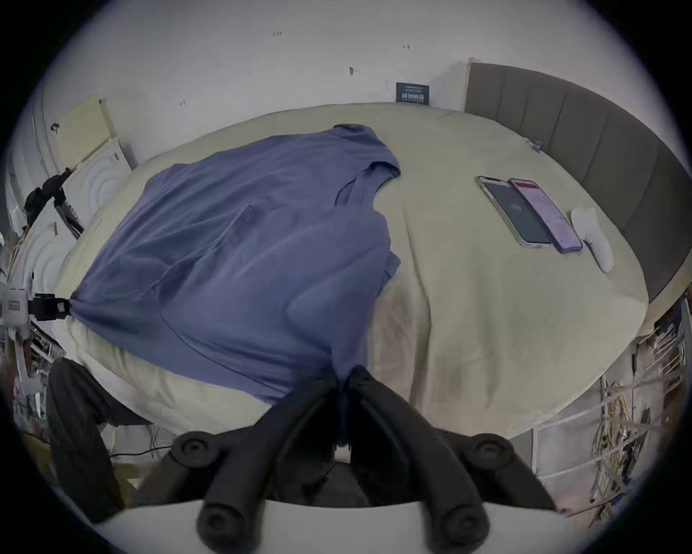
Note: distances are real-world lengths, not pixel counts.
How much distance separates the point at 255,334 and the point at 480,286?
19.4 centimetres

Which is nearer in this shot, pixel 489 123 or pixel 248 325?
pixel 248 325

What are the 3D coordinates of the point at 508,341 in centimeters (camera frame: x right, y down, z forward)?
(13.5, 5.3, 13.0)

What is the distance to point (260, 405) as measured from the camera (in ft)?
0.41

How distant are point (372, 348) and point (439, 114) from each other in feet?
2.79

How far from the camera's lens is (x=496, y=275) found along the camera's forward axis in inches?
6.51

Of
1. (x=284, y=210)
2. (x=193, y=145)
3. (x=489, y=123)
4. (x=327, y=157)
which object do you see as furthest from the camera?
(x=193, y=145)

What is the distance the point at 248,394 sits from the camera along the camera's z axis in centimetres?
12.9

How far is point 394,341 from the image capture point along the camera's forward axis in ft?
0.47

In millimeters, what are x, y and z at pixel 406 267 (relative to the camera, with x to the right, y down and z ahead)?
(53, -9, 177)

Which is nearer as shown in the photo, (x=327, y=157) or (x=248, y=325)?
(x=248, y=325)

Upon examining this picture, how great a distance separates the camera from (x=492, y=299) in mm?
152

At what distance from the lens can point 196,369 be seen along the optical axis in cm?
13.5

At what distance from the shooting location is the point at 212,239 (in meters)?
0.20

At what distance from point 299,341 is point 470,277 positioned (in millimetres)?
157

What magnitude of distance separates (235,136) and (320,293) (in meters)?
0.72

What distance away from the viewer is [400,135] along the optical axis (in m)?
0.37

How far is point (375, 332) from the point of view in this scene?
148 mm

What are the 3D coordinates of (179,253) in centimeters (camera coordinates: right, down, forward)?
(-20.5, -3.0, 19.7)

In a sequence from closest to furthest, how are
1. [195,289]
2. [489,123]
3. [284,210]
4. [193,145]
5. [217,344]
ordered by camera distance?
[217,344]
[195,289]
[284,210]
[489,123]
[193,145]

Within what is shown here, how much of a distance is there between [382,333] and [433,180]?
229 mm

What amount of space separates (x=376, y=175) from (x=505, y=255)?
19.2cm

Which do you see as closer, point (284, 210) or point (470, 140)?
point (284, 210)
